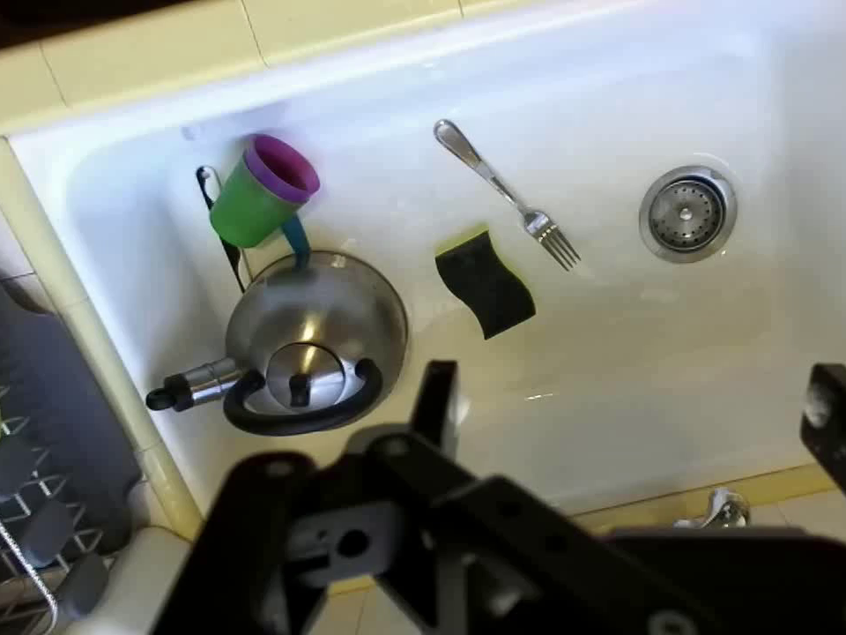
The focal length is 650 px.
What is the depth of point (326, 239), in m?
0.725
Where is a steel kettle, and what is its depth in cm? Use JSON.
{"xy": [318, 300], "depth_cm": 65.1}
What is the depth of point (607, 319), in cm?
77.5
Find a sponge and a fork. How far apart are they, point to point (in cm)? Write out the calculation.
Sponge: pixel (488, 284), depth ≈ 73.3 cm
Fork: pixel (494, 181), depth ≈ 70.3 cm
Difference across the image ≈ 11.1 cm
Depth difference = 73.3 - 70.3 = 3.0 cm
Total distance = √(difference across the image² + depth difference²) = √(11.1² + 3.0²) = 11.5 cm
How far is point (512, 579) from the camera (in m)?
0.082
